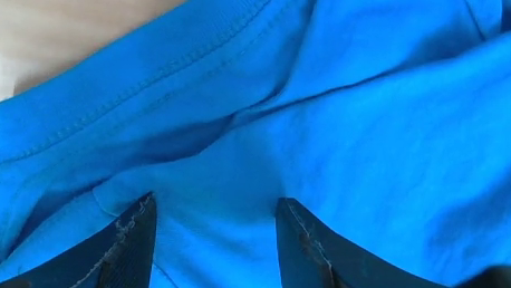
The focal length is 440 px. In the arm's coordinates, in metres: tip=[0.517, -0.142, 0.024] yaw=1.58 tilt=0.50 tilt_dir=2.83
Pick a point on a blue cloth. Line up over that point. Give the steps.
Blue cloth: pixel (377, 68)
Where the gripper would land: (215, 195)
Error right in the image: about 0.054 m
Error up in the image: about 0.044 m
Image right, in the arm's axes = (cos(yaw), sin(yaw)) = (cos(1.58), sin(1.58)) = (-0.009, 1.000)
Image up, in the arm's axes = (-sin(yaw), cos(yaw)) = (-1.000, -0.009)
Move = error right * image right + error up * image up = 0.054 * (-0.009, 1.000) + 0.044 * (-1.000, -0.009) = (-0.044, 0.054) m
New position = tip + move = (0.517, -0.142) + (-0.044, 0.054) = (0.473, -0.088) m
Distance to move = sqrt((-0.044)^2 + 0.054^2) = 0.070 m
Lined up before the move (within 0.02 m)? 0.070 >= 0.02, so no
